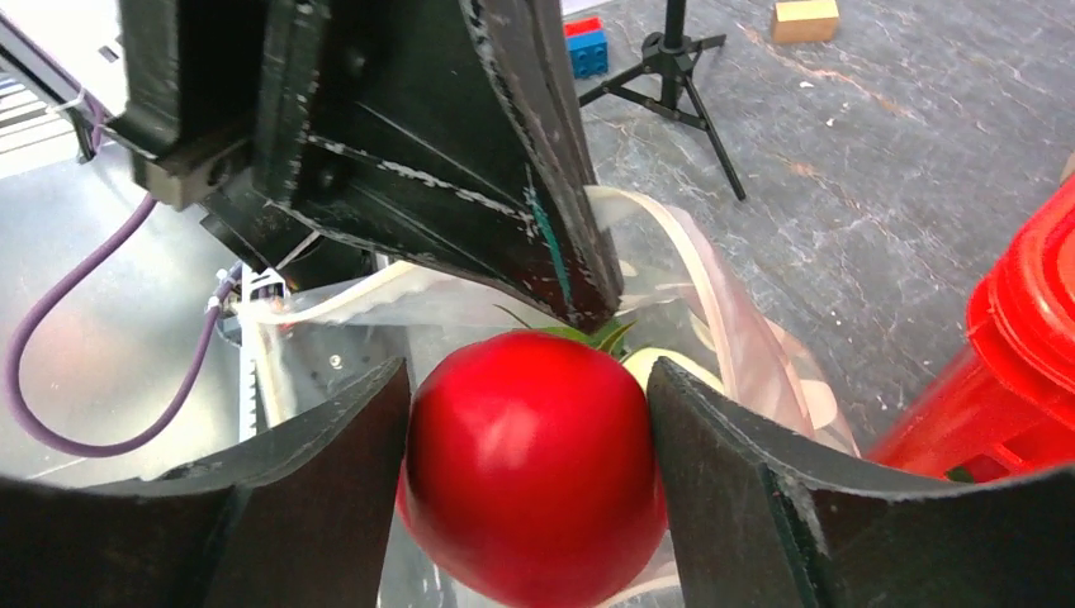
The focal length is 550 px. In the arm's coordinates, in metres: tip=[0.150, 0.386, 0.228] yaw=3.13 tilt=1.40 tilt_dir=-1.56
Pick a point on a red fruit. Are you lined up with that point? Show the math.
Red fruit: pixel (531, 500)
Going straight down, the gripper lands at: (529, 367)
Error right in the picture ≈ 0.004 m
Error up in the picture ≈ -0.039 m
Picture right, in the arm's axes = (cos(yaw), sin(yaw)) = (cos(3.13), sin(3.13)) = (-1.000, 0.012)
Picture up, in the arm's axes = (-sin(yaw), cos(yaw)) = (-0.012, -1.000)
Move = error right · picture right + error up · picture up = 0.004 · (-1.000, 0.012) + (-0.039) · (-0.012, -1.000) = (-0.004, 0.039) m
Goal = tip + move = (0.150, 0.386) + (-0.004, 0.039) = (0.146, 0.425) m
Distance to move = √((-0.004)² + 0.039²) = 0.039 m
Lined up (within 0.02 m)? 0.039 ≥ 0.02, so no
